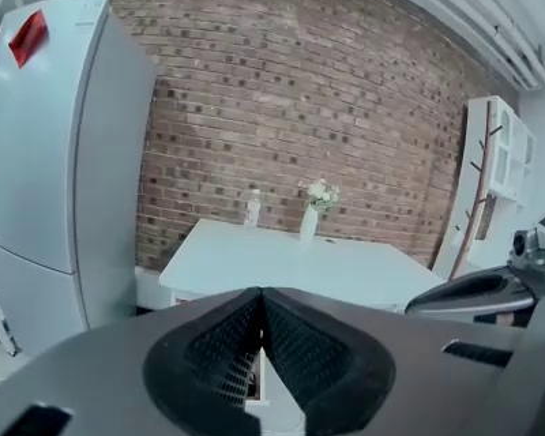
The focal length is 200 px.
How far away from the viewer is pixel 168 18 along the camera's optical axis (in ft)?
2.33

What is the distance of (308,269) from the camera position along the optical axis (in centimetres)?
80.9

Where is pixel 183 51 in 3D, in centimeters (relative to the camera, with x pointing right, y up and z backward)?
(-45.6, 85.6, -79.3)

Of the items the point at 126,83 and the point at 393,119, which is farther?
the point at 393,119

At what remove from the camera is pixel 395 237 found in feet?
4.40

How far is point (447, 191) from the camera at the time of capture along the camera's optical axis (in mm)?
1332

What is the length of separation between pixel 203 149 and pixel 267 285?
729 millimetres

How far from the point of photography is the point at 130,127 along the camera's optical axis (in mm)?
677

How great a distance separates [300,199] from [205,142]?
59.8 centimetres

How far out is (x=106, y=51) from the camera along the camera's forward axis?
1.213 feet

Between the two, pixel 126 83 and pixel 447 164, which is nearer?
pixel 126 83

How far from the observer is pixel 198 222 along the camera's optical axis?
999 millimetres

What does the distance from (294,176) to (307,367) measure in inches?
41.87

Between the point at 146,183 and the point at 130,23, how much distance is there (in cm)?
93.7

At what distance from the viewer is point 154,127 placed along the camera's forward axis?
89.0cm

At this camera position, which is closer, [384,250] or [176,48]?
[176,48]

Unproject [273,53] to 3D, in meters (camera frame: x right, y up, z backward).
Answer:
(0.017, 0.857, -0.876)

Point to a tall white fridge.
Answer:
(57, 181)

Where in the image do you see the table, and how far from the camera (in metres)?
(296, 263), 0.828 metres
